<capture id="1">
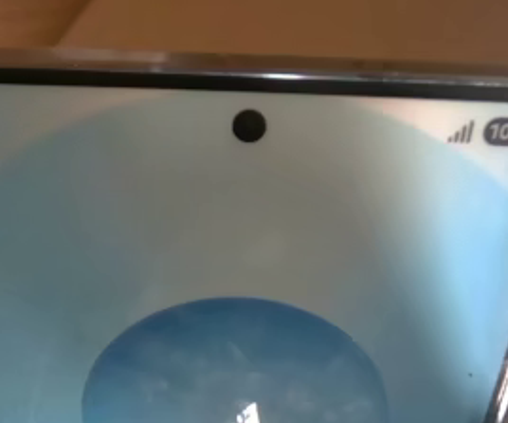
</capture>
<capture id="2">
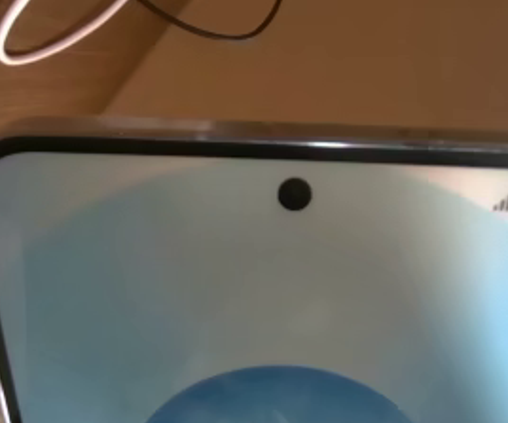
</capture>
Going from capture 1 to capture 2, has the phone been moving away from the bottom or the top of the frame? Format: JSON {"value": "the top"}
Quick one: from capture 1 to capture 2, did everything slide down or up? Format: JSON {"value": "down"}
